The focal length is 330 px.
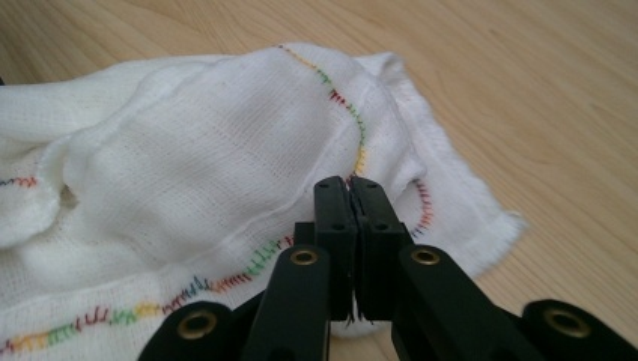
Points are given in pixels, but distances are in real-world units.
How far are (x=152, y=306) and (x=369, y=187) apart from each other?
0.07 metres

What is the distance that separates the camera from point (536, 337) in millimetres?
52

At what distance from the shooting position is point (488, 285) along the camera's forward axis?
13.0 centimetres

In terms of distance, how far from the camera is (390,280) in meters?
0.07

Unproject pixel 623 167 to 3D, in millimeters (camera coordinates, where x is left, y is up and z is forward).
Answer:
(-159, 7, 170)

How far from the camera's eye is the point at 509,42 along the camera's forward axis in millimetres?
210

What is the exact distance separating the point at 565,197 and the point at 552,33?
0.434 feet

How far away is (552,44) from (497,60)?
1.97 inches

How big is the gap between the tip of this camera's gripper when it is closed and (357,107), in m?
0.05

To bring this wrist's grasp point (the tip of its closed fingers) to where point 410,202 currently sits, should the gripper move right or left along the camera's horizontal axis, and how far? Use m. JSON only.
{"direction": "right", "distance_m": 0.029}

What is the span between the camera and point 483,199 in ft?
0.49

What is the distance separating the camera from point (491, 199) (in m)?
0.15

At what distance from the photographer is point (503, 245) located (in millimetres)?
140

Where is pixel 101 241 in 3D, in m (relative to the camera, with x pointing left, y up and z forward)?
(0.063, -0.018, 0.095)

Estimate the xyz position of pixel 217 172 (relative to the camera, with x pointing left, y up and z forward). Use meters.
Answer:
(0.030, 0.002, 0.096)

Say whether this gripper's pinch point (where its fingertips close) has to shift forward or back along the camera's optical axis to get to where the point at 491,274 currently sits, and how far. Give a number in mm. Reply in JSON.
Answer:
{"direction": "forward", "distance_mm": 21}

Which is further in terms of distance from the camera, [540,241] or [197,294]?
[540,241]

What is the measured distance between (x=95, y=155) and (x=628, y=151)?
24.6cm

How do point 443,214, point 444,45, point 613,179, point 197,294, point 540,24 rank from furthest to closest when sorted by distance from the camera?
point 540,24 → point 444,45 → point 613,179 → point 443,214 → point 197,294

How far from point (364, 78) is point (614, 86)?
170 mm

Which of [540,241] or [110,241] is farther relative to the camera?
[540,241]

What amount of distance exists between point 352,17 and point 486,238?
5.93 inches

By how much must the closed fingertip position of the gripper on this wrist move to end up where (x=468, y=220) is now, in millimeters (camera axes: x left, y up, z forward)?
(-57, -11, 31)

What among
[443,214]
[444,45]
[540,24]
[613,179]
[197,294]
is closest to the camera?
[197,294]

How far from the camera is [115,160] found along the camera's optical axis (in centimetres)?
9.2

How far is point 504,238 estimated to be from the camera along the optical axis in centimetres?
14.2

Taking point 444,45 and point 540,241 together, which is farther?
point 444,45
